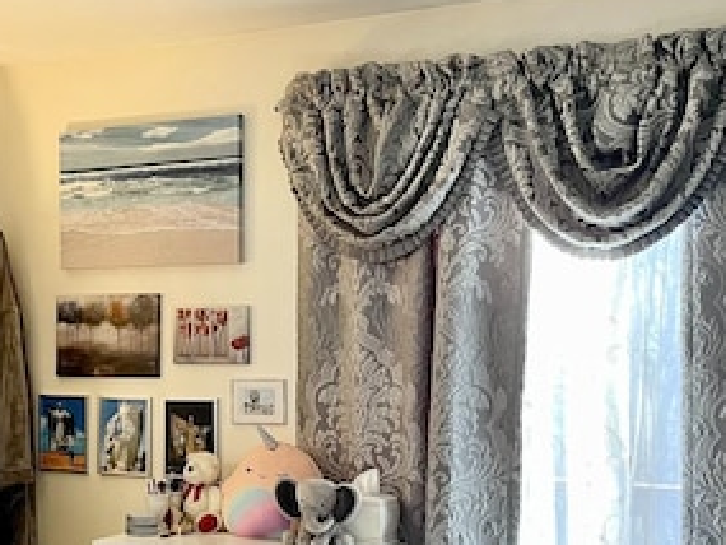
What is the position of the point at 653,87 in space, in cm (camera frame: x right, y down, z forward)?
(81, -52, 363)

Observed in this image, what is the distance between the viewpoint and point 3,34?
421 cm

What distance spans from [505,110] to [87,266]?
1.66 meters

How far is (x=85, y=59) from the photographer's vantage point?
4.55 metres

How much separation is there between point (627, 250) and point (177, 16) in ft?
5.40

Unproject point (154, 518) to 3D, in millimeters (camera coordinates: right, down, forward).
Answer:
(-700, 825, 3976)

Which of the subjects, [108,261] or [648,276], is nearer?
[648,276]

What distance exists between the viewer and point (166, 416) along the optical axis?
14.1 ft

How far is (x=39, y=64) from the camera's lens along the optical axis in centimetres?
462

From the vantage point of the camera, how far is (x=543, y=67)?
148 inches

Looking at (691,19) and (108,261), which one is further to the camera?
(108,261)

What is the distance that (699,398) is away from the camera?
3.57m

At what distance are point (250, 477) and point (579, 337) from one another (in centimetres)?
114

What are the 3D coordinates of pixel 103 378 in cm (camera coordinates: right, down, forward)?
(-97, 39, 443)

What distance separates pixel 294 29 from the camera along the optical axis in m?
4.22

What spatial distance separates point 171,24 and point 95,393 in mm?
1368

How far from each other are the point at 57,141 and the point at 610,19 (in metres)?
2.05

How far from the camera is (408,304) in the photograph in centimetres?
392

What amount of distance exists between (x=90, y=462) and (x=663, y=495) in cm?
204

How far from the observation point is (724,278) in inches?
141
